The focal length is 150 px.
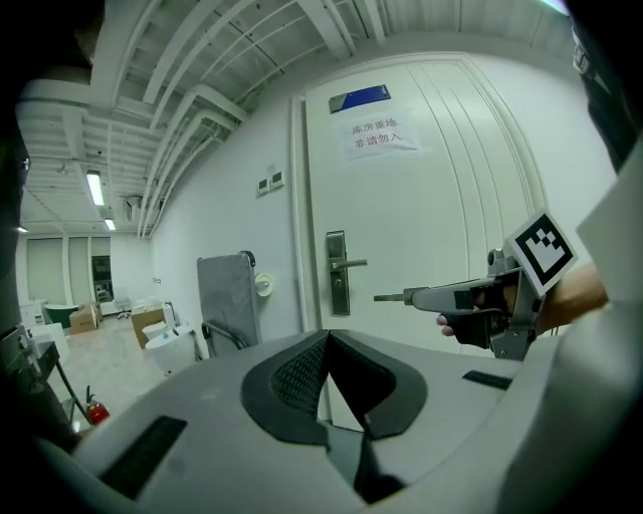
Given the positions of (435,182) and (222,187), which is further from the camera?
(222,187)

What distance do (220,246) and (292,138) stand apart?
900mm

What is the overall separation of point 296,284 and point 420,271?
52.9 centimetres

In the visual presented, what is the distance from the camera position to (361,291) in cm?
54.9

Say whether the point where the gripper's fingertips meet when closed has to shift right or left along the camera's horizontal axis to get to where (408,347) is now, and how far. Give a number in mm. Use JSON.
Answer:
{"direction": "right", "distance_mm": 41}

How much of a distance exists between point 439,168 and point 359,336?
0.632 meters

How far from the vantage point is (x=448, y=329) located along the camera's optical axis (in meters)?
0.154

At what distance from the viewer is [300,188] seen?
2.206 ft

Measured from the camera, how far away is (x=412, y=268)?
478 mm

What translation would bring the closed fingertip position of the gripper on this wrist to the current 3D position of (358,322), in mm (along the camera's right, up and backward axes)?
(124, -204, -446)

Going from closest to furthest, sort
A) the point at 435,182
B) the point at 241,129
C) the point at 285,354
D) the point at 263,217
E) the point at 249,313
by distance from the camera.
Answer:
the point at 285,354 → the point at 435,182 → the point at 249,313 → the point at 263,217 → the point at 241,129

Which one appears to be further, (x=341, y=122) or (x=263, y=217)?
(x=263, y=217)

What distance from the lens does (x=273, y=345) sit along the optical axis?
8.1 centimetres

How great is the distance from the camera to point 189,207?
1.364 metres

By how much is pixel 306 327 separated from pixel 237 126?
1.663 meters

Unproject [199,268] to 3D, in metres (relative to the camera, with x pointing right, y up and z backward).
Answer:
(-0.830, -0.078, -0.843)

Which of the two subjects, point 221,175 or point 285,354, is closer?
point 285,354

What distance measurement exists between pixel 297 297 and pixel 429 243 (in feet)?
1.969

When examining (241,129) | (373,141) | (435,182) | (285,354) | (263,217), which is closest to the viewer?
(285,354)

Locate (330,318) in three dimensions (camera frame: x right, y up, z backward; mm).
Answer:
(24, -257, -603)

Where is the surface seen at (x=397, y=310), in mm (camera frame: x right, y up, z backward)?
(263, -194, -498)

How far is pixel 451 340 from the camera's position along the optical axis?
1.366 feet

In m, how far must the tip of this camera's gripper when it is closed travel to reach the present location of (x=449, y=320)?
0.161

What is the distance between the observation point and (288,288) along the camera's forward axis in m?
0.737

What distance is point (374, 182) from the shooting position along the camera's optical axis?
1.697 ft

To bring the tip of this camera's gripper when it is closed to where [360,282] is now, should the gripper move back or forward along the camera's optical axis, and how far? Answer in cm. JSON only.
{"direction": "forward", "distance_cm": 44.0}

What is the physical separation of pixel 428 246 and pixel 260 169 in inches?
38.46
